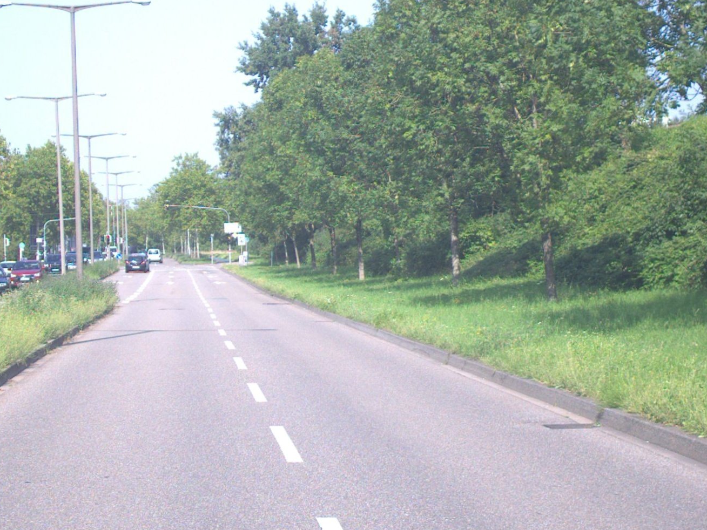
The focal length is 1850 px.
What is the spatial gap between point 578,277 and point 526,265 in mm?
10737

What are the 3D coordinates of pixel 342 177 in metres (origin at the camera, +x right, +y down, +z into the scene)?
(-0.40, -3.26, 69.57)

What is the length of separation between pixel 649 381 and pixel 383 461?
4.34 metres

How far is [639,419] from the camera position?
16.5 meters

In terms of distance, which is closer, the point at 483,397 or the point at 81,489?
the point at 81,489

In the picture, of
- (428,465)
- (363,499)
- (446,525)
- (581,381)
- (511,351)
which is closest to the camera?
(446,525)

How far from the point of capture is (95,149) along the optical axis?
205ft

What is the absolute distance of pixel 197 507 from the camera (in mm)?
11619

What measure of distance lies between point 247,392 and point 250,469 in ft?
25.3

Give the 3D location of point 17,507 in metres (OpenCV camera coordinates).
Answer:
(-2.10, 1.51, 11.50)

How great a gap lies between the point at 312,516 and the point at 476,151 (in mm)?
33077

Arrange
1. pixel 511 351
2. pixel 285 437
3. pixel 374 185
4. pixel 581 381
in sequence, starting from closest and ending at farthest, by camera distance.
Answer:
pixel 285 437 → pixel 581 381 → pixel 511 351 → pixel 374 185

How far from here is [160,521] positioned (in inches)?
433

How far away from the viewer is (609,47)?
2533cm

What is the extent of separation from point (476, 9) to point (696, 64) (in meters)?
14.9

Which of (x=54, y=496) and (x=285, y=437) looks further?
(x=285, y=437)

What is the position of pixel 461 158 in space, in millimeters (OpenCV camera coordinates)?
(2552, -2495, 43869)

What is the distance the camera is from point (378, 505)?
11649 mm

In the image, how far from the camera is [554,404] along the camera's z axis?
1972cm

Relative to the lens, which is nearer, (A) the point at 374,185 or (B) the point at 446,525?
(B) the point at 446,525

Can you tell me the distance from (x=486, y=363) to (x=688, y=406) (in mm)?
9725

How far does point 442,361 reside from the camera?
2808cm

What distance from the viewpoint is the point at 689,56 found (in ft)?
83.5
